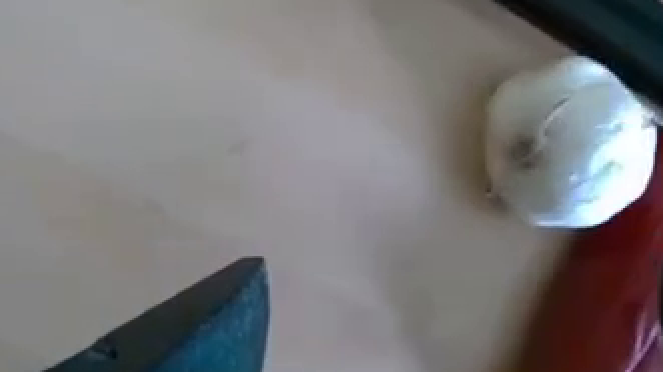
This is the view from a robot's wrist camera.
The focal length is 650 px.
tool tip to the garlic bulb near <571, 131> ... 7.4 cm
